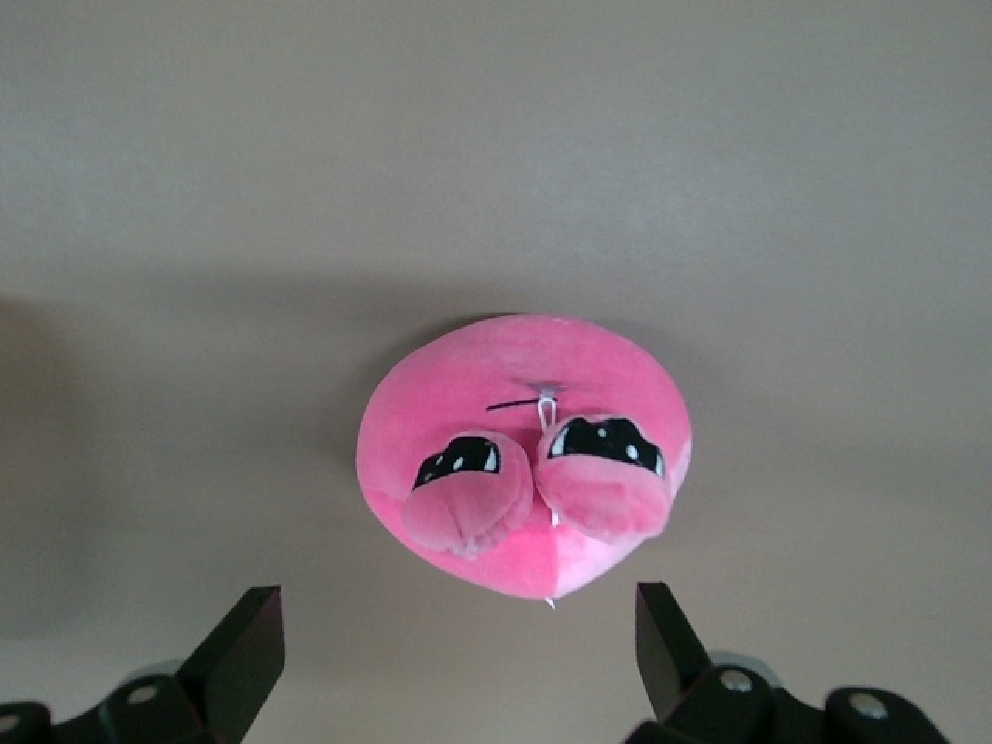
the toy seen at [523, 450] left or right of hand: Right
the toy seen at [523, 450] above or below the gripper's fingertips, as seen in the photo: Above
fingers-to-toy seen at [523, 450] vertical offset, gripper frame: Up: 19 mm
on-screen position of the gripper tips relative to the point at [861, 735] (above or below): Above
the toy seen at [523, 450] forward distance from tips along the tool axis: 86 mm
